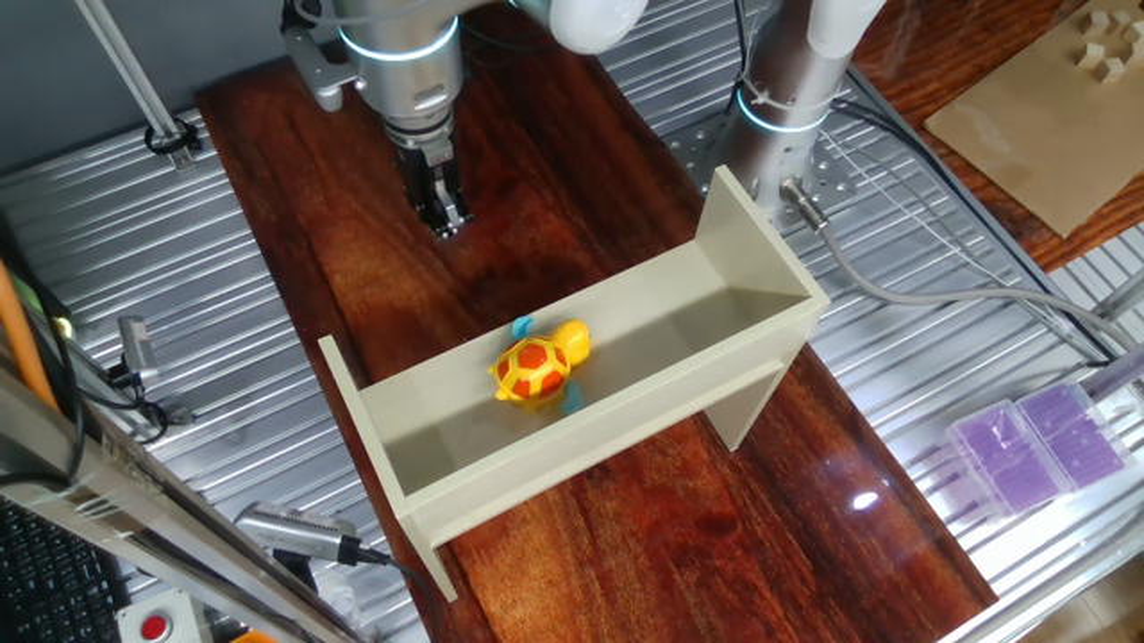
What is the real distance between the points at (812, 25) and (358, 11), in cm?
52.0
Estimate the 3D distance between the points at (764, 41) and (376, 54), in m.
0.52
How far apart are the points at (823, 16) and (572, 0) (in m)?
0.40
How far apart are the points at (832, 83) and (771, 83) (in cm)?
7.4
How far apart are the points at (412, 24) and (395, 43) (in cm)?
2.2
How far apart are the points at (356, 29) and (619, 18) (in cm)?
21.1
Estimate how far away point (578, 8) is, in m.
0.61
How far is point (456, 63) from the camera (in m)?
0.73
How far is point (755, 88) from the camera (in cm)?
104.8
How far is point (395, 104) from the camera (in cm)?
72.7
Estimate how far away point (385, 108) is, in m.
0.73
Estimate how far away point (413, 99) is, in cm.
72.3
